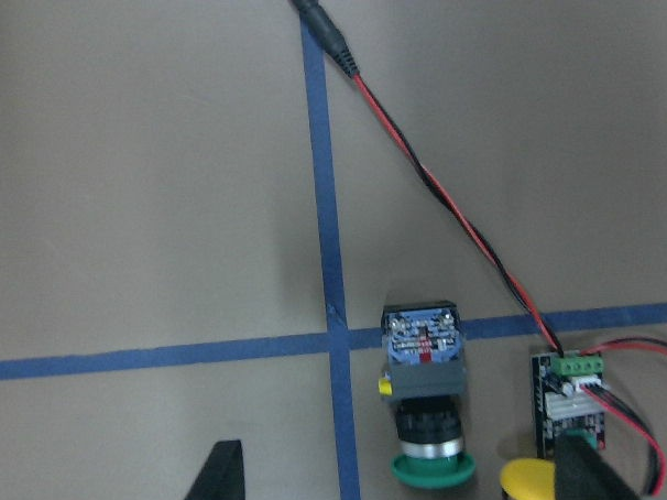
Q: lateral offset of the small circuit board seen at x=564, y=412 from the end effector's fingertips. Reply in plain English.
Roughly 86 mm right for the small circuit board seen at x=564, y=412.
Along the gripper's forward direction, how far do the fingertips have left to the small circuit board seen at x=564, y=412? Tell me briefly.
80 mm or so.
